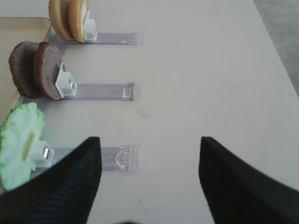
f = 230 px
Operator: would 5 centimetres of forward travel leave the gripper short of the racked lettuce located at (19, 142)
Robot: Yes.
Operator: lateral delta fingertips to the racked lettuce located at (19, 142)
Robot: Left: 15.5 centimetres.
